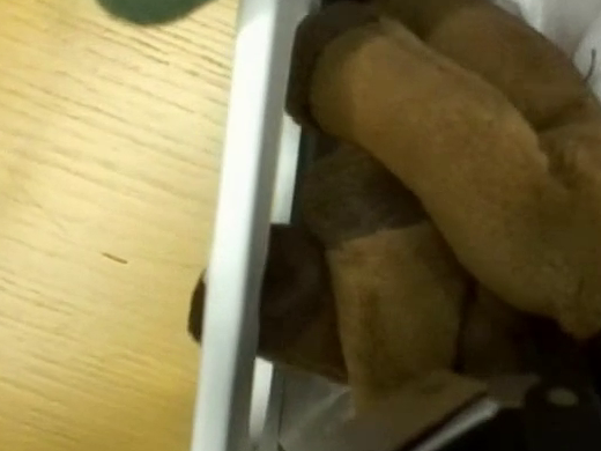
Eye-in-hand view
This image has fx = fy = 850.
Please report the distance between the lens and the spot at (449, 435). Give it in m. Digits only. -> 0.109
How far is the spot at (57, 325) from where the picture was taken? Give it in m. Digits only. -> 0.310
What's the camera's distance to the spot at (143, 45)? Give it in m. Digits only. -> 0.306
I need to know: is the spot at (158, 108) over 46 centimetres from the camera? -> No
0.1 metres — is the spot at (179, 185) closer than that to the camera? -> No
